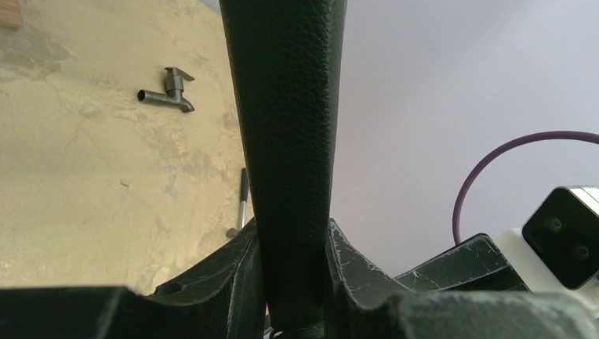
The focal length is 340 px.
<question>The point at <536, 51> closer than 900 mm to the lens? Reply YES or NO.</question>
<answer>YES</answer>
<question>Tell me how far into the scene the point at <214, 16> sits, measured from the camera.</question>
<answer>815 mm</answer>
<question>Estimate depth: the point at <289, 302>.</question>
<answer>122 mm</answer>
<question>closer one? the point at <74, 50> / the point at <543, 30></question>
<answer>the point at <74, 50></answer>
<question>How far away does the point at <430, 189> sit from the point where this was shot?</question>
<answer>708 mm</answer>
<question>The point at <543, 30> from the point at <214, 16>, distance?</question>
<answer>711 mm</answer>
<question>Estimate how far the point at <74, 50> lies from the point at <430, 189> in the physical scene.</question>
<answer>667 mm</answer>
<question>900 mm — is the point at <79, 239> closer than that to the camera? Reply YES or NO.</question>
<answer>YES</answer>
